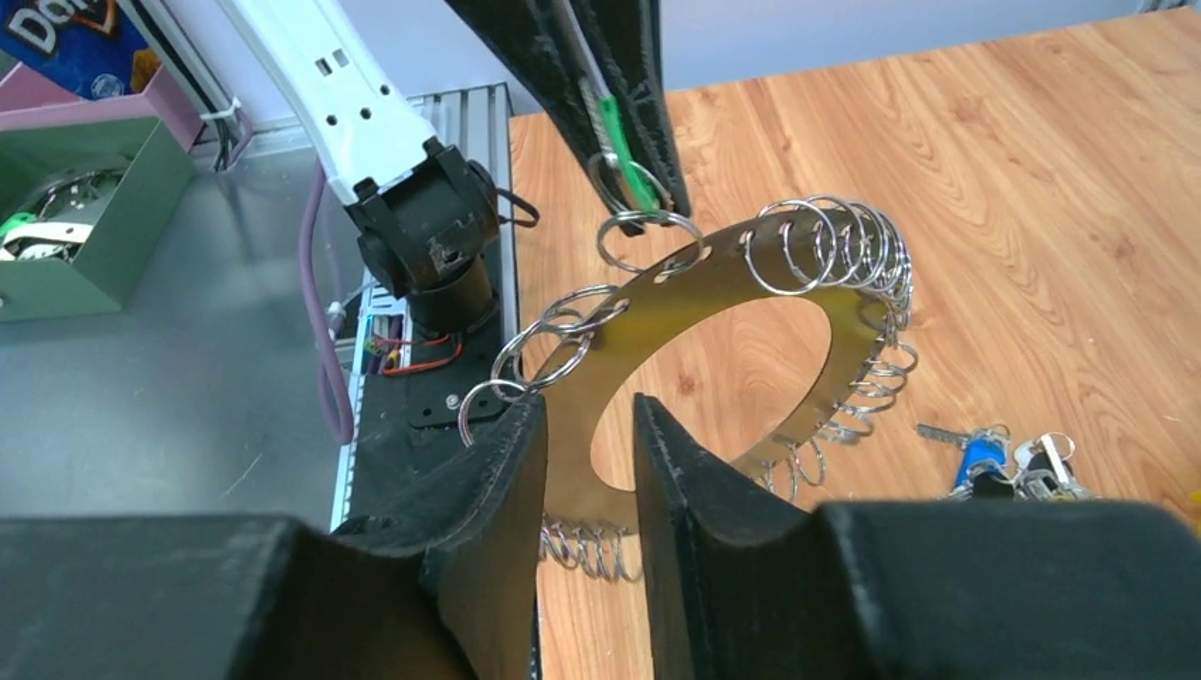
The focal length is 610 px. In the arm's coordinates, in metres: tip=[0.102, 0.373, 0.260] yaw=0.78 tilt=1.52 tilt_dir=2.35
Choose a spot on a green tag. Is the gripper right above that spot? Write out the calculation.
Green tag: pixel (643, 191)
Going straight down, the gripper lands at: (624, 625)
Error right in the picture ≈ 0.020 m
Error up in the picture ≈ 0.023 m
Picture right, in the arm's axes = (cos(yaw), sin(yaw)) = (cos(0.78), sin(0.78)) = (0.711, 0.703)
Picture up, in the arm's axes = (-sin(yaw), cos(yaw)) = (-0.703, 0.711)
Move = error right × picture right + error up × picture up = 0.020 × (0.711, 0.703) + 0.023 × (-0.703, 0.711) = (-0.002, 0.030) m
New position = tip + move = (0.102, 0.373) + (-0.002, 0.030) = (0.100, 0.403) m
Length of the move = √((-0.002)² + 0.030²) = 0.030 m
Lined up (within 0.02 m)? 0.030 ≥ 0.02, so no
